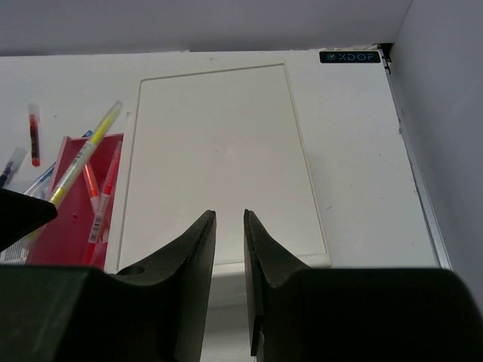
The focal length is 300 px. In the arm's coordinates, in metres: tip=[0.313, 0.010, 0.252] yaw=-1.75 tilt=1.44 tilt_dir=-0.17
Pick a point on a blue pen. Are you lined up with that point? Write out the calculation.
Blue pen: pixel (41, 182)
Going straight down, the gripper lands at: (241, 263)
Gap right in the picture ≈ -0.323 m
Gap up in the picture ≈ 0.174 m
Picture right, in the arm's axes = (cos(yaw), sin(yaw)) = (cos(-1.75), sin(-1.75)) = (-0.178, -0.984)
Picture up, in the arm's axes = (-sin(yaw), cos(yaw)) = (0.984, -0.178)
Move = gap right × picture right + gap up × picture up = -0.323 × (-0.178, -0.984) + 0.174 × (0.984, -0.178) = (0.229, 0.287) m
New position = tip + move = (0.313, 0.010) + (0.229, 0.287) = (0.542, 0.297) m
Length of the move = √(0.229² + 0.287²) = 0.367 m
Lined up (within 0.02 m)? 0.367 ≥ 0.02, so no
